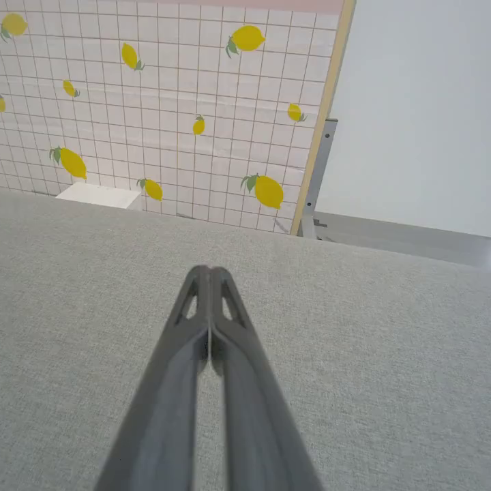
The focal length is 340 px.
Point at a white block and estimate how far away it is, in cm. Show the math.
Pixel: (119, 195)
Opposite edges: (65, 189), (141, 201)
Apparent size = √((141 − 65)² + (201 − 189)²) = 77 px
True size ≈ 23.4 cm
Depth = focal length × true size / apparent size = 340 × 23.4 / 77 = 103.3 cm
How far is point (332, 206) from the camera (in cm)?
108.4
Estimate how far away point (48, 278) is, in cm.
33.1
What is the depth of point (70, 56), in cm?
84.9
